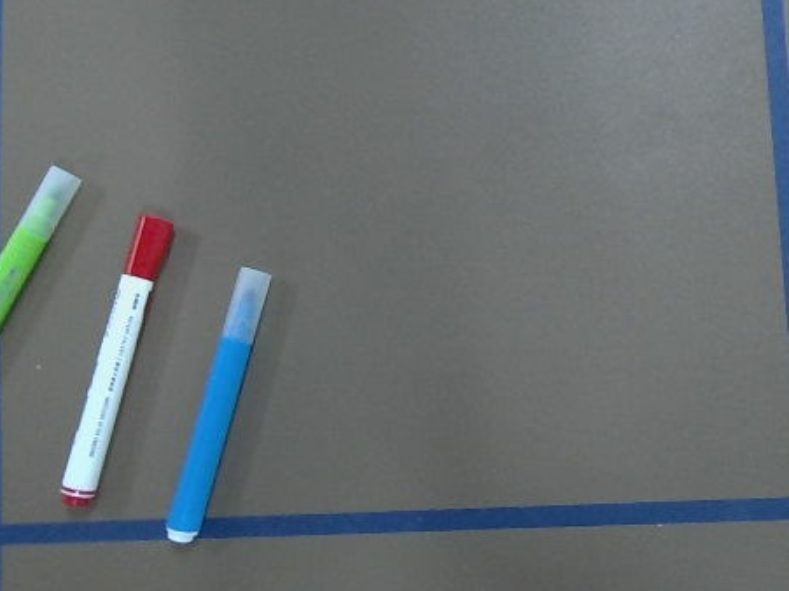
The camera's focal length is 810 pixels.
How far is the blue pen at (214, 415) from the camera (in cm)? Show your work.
True size ≈ 13.1 cm
Endpoints: (179, 541), (256, 272)
Size in pixels = sqrt((256 - 179)^2 + (541 - 272)^2) = 280 px
Distance = focal length * true size / size in pixels = 810 * 13.1 / 280 = 37.9 cm
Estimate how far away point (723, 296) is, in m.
0.38
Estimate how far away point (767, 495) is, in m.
0.37
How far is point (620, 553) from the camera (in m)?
0.37
